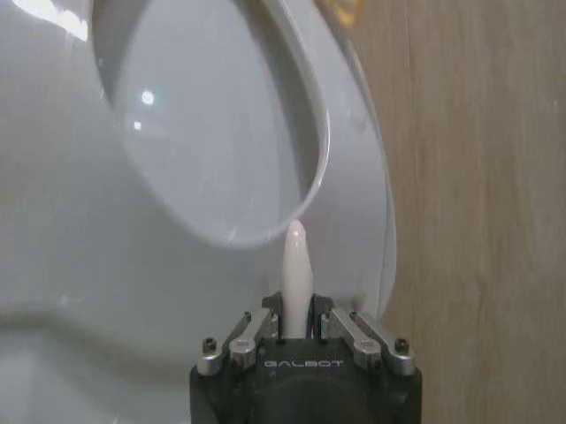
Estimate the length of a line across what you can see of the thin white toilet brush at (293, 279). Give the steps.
Actual size ≈ 2.0 cm
Endpoints: (282, 279), (313, 279)
Size in pixels = 313 - 282 = 31 px
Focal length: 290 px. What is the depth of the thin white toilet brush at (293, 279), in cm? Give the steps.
Distance from the camera = focal length · actual size / size in pixels = 290 · 2.0 / 31 = 18.7 cm
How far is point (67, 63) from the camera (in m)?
0.16
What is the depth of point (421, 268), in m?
0.62
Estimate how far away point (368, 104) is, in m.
0.35
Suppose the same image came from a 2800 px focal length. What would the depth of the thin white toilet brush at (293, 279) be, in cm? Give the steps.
Distance from the camera = focal length · actual size / size in pixels = 2800 · 2.0 / 31 = 180.6 cm
